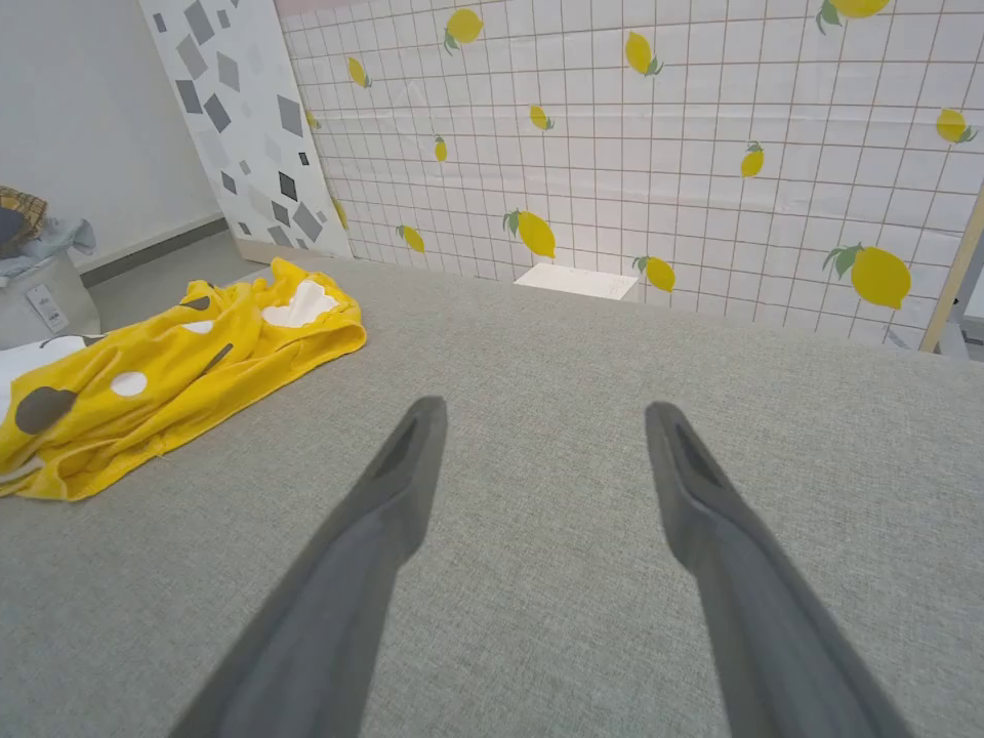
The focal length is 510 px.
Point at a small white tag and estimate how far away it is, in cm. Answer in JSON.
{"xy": [41, 298], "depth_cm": 113.4}
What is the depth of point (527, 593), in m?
0.203
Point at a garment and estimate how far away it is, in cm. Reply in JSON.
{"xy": [64, 408], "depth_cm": 27.7}
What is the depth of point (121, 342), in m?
0.299
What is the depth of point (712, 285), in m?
0.865
